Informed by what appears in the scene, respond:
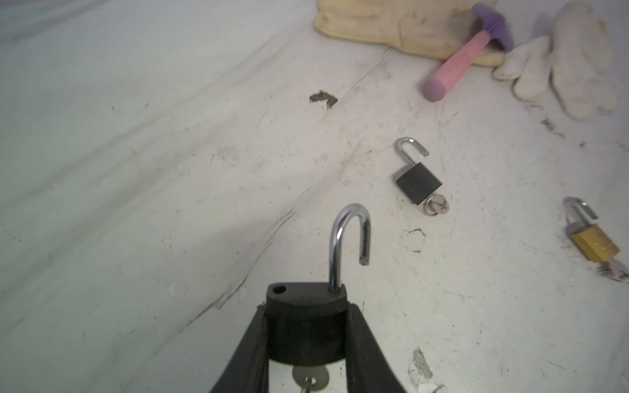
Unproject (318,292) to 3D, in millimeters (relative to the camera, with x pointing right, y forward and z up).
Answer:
(4, 90, -38)

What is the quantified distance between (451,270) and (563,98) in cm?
25.3

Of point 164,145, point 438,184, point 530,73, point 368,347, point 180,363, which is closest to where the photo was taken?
point 368,347

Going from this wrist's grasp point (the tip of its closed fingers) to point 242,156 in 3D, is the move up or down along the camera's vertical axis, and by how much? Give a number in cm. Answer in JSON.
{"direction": "up", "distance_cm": 8.6}

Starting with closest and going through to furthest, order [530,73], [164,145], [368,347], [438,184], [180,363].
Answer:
1. [368,347]
2. [180,363]
3. [438,184]
4. [164,145]
5. [530,73]

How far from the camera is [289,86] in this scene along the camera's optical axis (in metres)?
0.261

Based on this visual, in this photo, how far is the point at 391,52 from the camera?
11.29 inches

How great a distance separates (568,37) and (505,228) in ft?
0.882

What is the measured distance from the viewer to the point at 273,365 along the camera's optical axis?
0.517 ft

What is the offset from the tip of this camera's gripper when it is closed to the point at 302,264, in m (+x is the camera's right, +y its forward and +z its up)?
(-0.005, 0.090, -0.004)

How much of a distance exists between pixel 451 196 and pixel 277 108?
198 millimetres

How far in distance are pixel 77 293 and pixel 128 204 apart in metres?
0.072

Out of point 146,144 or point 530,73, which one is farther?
point 530,73

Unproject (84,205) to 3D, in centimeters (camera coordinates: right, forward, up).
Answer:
(-20.4, 20.1, -1.0)

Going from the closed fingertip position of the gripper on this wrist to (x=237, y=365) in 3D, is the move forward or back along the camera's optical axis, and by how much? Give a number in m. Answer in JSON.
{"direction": "back", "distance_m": 0.029}

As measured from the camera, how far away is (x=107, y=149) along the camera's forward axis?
0.734 ft

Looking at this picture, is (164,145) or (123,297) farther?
(164,145)

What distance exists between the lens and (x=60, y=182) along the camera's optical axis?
20.9 cm

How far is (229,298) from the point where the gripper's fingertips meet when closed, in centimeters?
10.4

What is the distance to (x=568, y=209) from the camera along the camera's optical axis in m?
0.207

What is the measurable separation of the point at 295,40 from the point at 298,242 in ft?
0.819

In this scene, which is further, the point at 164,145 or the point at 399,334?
the point at 164,145

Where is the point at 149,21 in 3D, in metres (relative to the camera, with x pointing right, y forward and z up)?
(-0.219, 0.303, 0.220)

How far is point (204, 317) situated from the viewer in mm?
168

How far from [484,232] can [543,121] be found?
158mm

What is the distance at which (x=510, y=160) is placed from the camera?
0.227m

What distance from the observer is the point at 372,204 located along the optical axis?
0.206 meters
